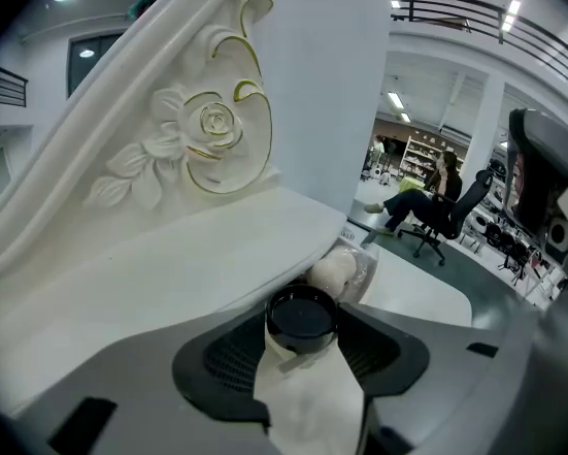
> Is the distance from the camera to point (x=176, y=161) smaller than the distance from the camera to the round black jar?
No.
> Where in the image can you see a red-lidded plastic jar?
Not in view.
